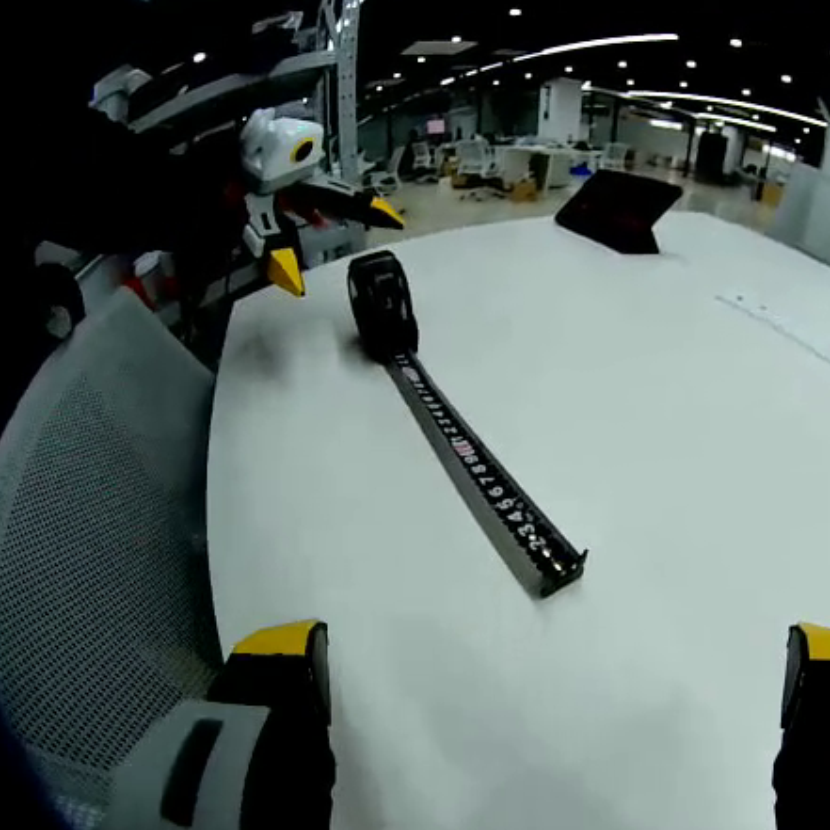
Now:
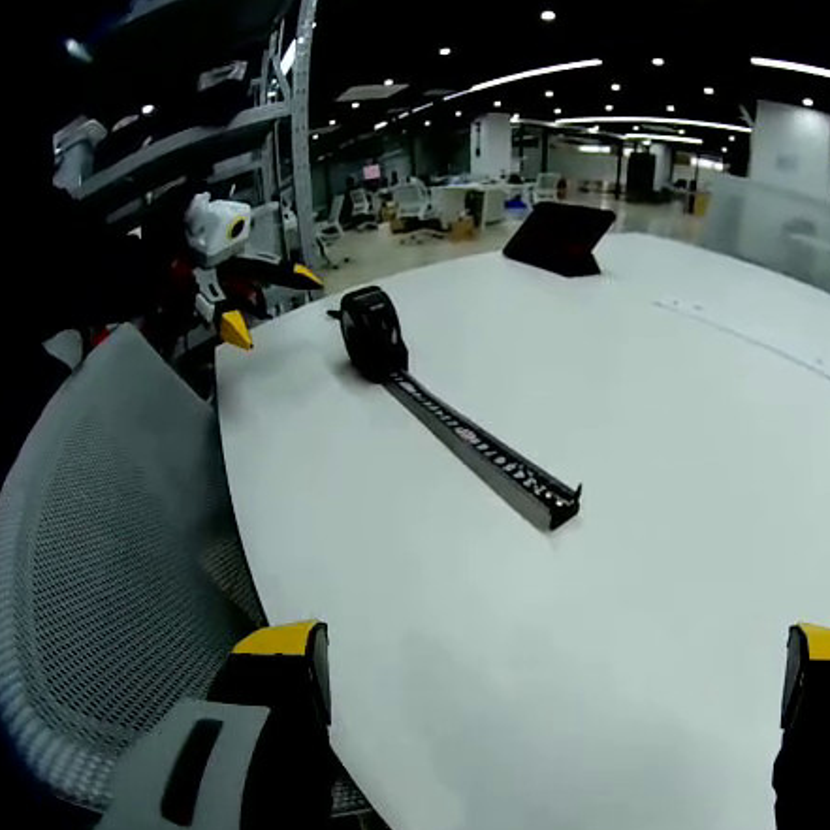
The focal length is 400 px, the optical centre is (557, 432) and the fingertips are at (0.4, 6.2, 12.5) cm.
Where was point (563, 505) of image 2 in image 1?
[562, 569]
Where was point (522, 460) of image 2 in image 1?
[523, 496]
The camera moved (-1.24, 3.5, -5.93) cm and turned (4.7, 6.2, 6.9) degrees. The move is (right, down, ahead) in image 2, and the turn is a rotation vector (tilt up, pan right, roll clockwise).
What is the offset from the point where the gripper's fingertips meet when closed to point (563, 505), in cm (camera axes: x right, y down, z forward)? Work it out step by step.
In image 1: (562, 569)
Lens distortion: small
Without the rotation = (562, 569) rotated by (-4.7, -6.2, -6.9) degrees = (537, 608)
Parallax in y = 608 - 505 = 103 px
Pixels from centre = 608 - 432 = 176 px
Depth = (focal length * move down - pixels from centre * move ahead) / parallax = (400 * 3.5 - 176 * (-5.93)) / 103 = (1400 - (-1043.68)) / 103 = 2443.68 / 103 = 23.7 cm
Right of the camera = (x - centre x) * depth / focal length = (563 - 557) * 23.7 / 400 = 0.4 cm
Down from the camera = (y - centre y) * depth / focal length = (505 - 432) * 23.7 / 400 = 4.3 cm
From the fingertips = (right, down, depth) - fingertips = (0.4, 4.3, 23.7) - (0.4, 6.2, 12.5) = (0.0, -1.9, 11.2) cm
Between the fingers? no
